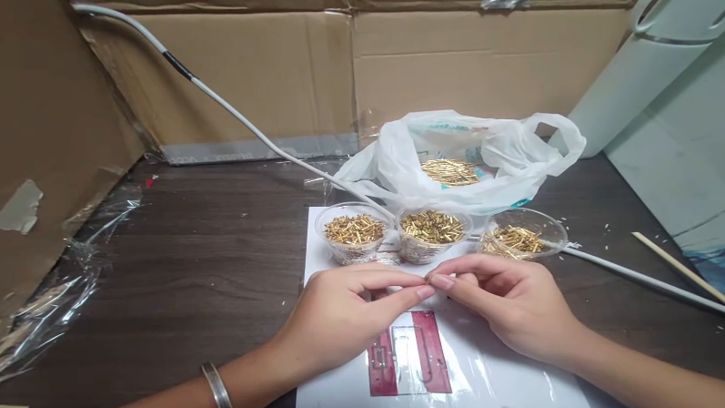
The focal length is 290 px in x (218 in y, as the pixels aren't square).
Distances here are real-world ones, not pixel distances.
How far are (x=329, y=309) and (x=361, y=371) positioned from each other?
3.35 inches

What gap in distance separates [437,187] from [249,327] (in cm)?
23.9

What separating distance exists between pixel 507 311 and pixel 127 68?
452 millimetres

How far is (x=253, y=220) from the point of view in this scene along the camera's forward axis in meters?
0.322

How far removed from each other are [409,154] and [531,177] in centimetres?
12.3

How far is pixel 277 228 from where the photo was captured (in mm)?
313

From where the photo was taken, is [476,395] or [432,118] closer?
[476,395]

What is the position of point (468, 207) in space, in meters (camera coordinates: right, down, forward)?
(0.098, 0.007, 0.273)

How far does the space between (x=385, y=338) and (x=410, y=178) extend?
194 mm

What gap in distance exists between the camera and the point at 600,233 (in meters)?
0.319

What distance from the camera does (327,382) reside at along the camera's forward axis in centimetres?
17.9

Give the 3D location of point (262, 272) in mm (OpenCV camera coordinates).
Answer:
(-97, 88, 262)

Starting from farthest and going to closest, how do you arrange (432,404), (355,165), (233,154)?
(233,154)
(355,165)
(432,404)

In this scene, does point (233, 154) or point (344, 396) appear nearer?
point (344, 396)

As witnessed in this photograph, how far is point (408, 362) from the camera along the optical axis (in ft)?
0.635

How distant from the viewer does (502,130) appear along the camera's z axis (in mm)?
368

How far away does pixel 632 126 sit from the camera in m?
0.412

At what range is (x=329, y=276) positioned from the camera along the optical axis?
0.600ft

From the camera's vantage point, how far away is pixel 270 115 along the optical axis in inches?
15.15

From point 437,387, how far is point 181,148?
1.447 feet

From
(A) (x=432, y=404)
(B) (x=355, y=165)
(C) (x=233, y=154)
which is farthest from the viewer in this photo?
(C) (x=233, y=154)

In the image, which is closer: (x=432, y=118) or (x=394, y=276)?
(x=394, y=276)

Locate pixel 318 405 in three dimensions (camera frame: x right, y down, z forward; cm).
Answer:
(-3.1, 18.9, 16.6)
